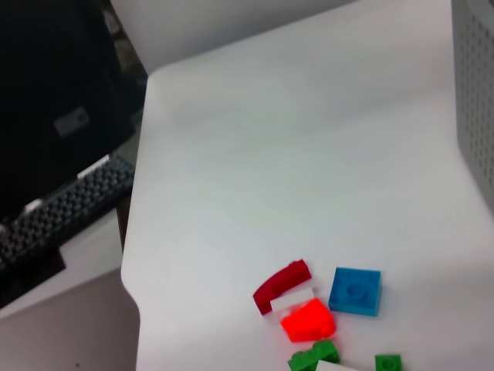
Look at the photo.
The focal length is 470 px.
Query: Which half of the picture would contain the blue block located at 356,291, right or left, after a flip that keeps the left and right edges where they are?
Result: Right.
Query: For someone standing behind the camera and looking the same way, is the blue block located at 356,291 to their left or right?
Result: Right.
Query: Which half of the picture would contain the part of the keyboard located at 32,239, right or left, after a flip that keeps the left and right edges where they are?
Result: Left.
